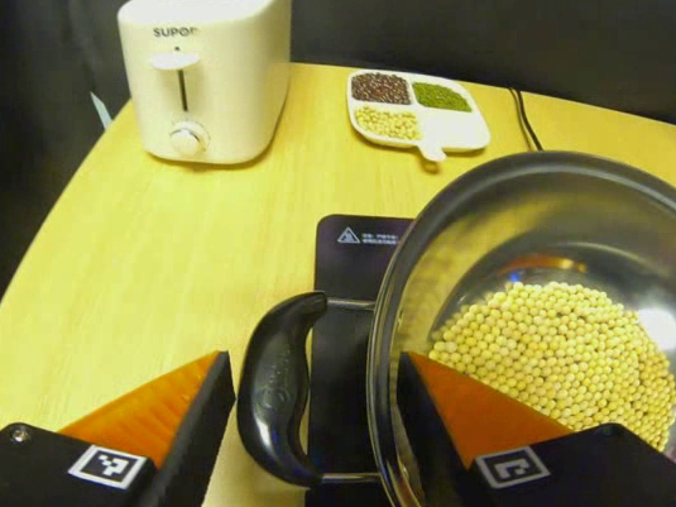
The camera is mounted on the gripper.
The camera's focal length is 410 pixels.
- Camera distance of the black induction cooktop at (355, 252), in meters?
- Close to 0.247 meters.
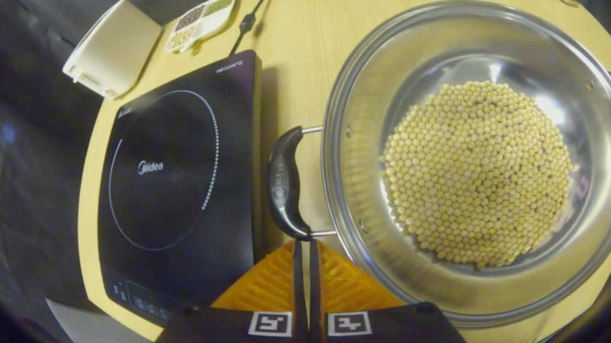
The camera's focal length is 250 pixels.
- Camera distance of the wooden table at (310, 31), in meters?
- Close to 0.286 meters.
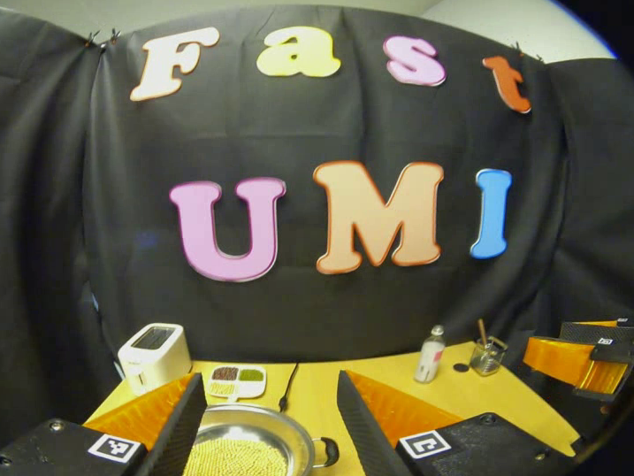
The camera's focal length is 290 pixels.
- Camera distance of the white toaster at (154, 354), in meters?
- Close to 0.503 meters.
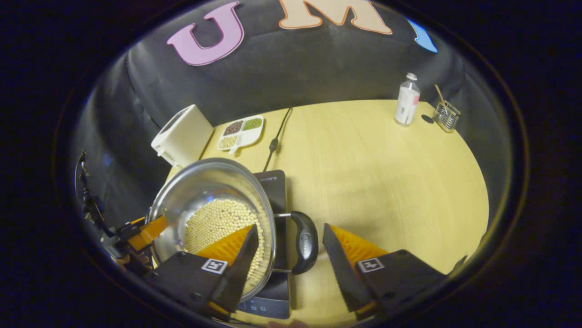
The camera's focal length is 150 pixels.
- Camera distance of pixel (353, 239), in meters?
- Close to 0.108 meters.
